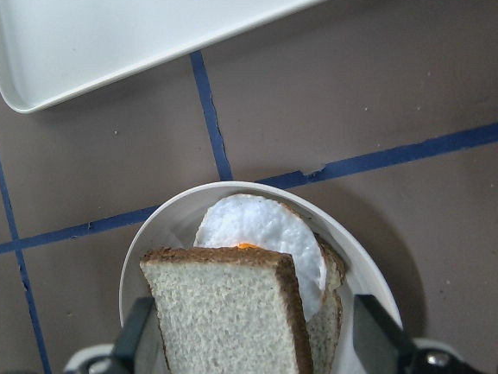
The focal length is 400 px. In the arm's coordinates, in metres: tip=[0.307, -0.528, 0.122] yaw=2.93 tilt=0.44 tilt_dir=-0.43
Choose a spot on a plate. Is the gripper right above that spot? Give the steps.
Plate: at (171, 227)
Going straight down, the gripper lands at: (307, 257)
Gap right in the picture ~ -0.100 m
Gap up in the picture ~ 0.013 m
Picture right, in the arm's axes = (cos(yaw), sin(yaw)) = (cos(2.93), sin(2.93)) = (-0.978, 0.210)
Picture up, in the arm's axes = (-sin(yaw), cos(yaw)) = (-0.210, -0.978)
Move = gap right * picture right + gap up * picture up = -0.100 * (-0.978, 0.210) + 0.013 * (-0.210, -0.978) = (0.095, -0.034) m
Target = tip + move = (0.307, -0.528) + (0.095, -0.034) = (0.402, -0.562) m
Length of the move = sqrt(0.095**2 + (-0.034)**2) = 0.101 m
Lined up (within 0.02 m)? 0.101 >= 0.02, so no
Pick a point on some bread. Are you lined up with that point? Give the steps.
Bread: at (230, 305)
Going straight down, the gripper lands at: (307, 257)
Gap right in the picture ~ -0.044 m
Gap up in the picture ~ -0.029 m
Picture right, in the arm's axes = (cos(yaw), sin(yaw)) = (cos(2.93), sin(2.93)) = (-0.978, 0.210)
Picture up, in the arm's axes = (-sin(yaw), cos(yaw)) = (-0.210, -0.978)
Move = gap right * picture right + gap up * picture up = -0.044 * (-0.978, 0.210) + (-0.029) * (-0.210, -0.978) = (0.049, 0.019) m
Target = tip + move = (0.307, -0.528) + (0.049, 0.019) = (0.356, -0.509) m
Length of the move = sqrt(0.049**2 + 0.019**2) = 0.053 m
Lined up (within 0.02 m)? 0.053 >= 0.02, so no
